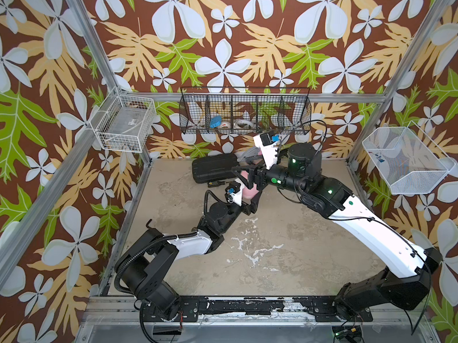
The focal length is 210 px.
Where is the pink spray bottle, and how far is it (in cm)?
(247, 193), 75.1 cm
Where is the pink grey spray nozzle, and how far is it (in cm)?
(252, 155), 65.0 cm
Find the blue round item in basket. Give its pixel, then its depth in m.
(215, 121), 0.970 m
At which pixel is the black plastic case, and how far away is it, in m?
(214, 167), 1.116 m
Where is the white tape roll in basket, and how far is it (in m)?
(242, 123), 1.007 m
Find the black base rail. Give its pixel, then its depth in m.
(189, 310), 0.752 m
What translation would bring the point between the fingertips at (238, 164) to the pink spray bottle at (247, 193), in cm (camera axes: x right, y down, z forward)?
3.2, 9.2, 13.1
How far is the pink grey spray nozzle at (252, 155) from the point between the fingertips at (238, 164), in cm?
6.0
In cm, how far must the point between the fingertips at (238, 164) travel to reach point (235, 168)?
4.5
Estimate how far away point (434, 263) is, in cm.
40.8
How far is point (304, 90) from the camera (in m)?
0.934
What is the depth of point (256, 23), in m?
0.746
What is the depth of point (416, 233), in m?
0.794
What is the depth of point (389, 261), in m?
0.432
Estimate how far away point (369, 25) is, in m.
0.759
